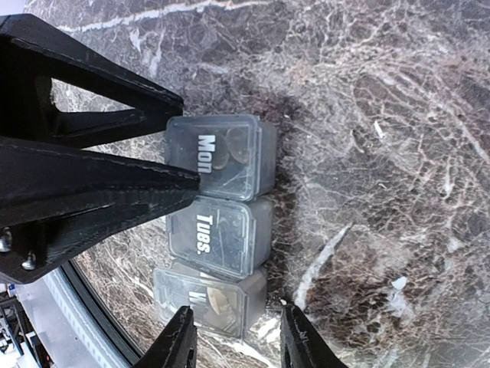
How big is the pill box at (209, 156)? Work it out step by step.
Actual span ~ 4.1 cm
Edges: (165, 155), (274, 159)
Span in pixels = sqrt((274 - 165)**2 + (159 - 155)**2) = 109 px
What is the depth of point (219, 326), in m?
0.092
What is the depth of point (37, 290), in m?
0.324
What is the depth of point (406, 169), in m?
0.076
